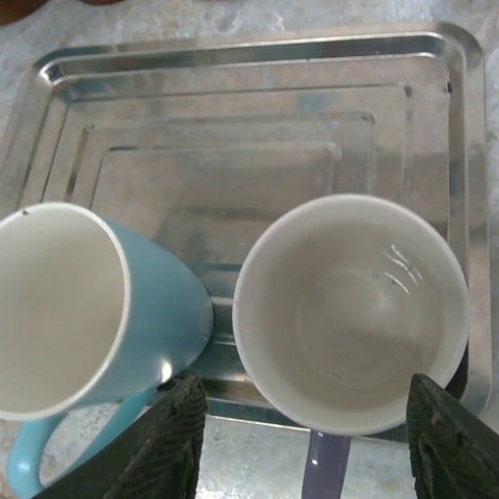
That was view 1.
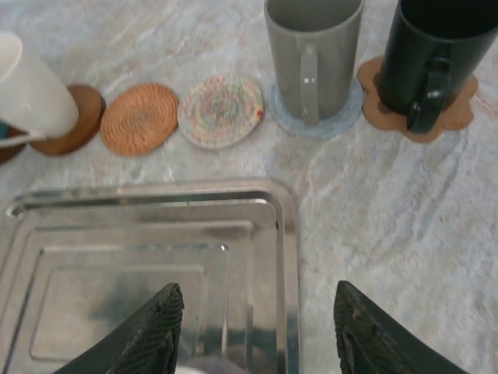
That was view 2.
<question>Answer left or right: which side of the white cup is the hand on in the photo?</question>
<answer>right</answer>
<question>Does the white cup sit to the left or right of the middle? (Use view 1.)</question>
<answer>right</answer>
